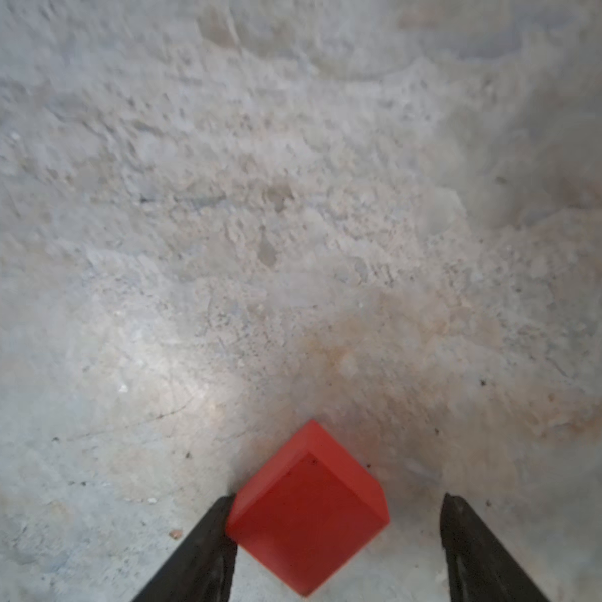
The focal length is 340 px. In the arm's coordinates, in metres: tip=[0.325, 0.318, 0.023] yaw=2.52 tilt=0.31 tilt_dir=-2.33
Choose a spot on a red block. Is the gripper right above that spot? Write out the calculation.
Red block: pixel (309, 510)
Going straight down, the gripper lands at: (333, 518)
Error right in the picture ≈ -0.006 m
Error up in the picture ≈ 0.010 m
Picture right, in the arm's axes = (cos(yaw), sin(yaw)) = (cos(2.52), sin(2.52)) = (-0.813, 0.582)
Picture up, in the arm's axes = (-sin(yaw), cos(yaw)) = (-0.582, -0.813)
Move = error right × picture right + error up × picture up = -0.006 × (-0.813, 0.582) + 0.010 × (-0.582, -0.813) = (-0.001, -0.012) m
Target = tip + move = (0.325, 0.318) + (-0.001, -0.012) = (0.324, 0.306) m
Length of the move = √((-0.001)² + (-0.012)²) = 0.012 m
Lined up (within 0.02 m)? 0.012 < 0.02, so yes
